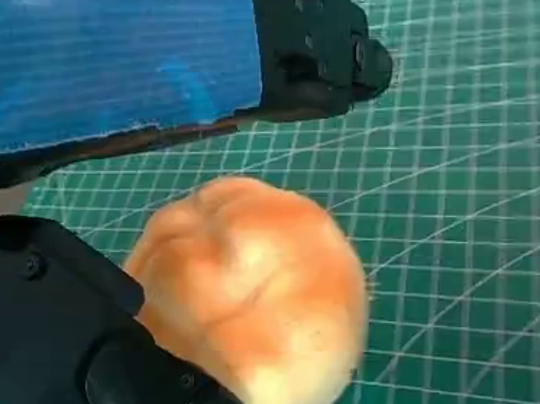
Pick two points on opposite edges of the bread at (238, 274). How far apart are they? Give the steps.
True size ≈ 7.4 cm
Opposite edges: (161, 210), (354, 370)
Size in pixels = sqrt((354 - 161)^2 + (370 - 210)^2) = 251 px
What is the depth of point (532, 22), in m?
0.225
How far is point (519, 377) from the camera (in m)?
0.156
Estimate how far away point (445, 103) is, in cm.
21.7
